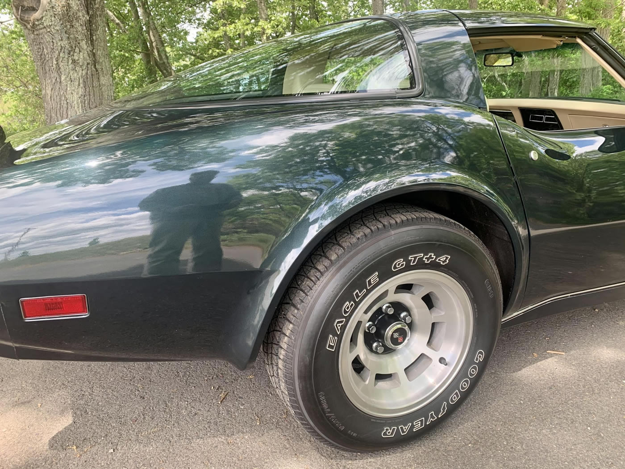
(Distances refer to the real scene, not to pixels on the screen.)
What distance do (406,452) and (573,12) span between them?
9.82 metres

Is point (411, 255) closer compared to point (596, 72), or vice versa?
point (411, 255)

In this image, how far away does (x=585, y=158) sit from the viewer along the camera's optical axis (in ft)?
5.99

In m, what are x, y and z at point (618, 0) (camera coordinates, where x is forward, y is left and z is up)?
(12.73, -8.72, 6.65)

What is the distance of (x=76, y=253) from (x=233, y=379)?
1.12 m

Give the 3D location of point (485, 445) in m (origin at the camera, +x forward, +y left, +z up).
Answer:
(1.65, -0.64, -0.78)

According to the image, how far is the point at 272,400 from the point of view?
6.35 feet

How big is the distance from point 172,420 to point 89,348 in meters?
0.64

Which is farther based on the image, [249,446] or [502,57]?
[502,57]

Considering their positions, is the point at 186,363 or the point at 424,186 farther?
the point at 186,363

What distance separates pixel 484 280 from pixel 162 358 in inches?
45.3

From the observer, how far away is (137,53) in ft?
44.4

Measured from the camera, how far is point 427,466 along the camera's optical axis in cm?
157

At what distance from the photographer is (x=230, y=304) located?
1.37 m

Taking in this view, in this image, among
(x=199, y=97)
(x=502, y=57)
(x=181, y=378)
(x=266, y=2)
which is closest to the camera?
(x=199, y=97)

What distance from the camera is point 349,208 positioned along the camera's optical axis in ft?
4.48

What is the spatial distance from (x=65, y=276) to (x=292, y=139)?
2.44 feet

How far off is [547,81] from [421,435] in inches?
93.3

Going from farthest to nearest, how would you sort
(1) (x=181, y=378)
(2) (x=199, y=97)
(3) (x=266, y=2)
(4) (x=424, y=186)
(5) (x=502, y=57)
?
1. (3) (x=266, y=2)
2. (5) (x=502, y=57)
3. (1) (x=181, y=378)
4. (2) (x=199, y=97)
5. (4) (x=424, y=186)

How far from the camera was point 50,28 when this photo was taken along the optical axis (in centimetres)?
391

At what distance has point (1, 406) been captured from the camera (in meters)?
1.91

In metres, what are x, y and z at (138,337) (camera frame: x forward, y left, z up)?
(1.35, 0.53, -0.31)

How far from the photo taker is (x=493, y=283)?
1.66 m
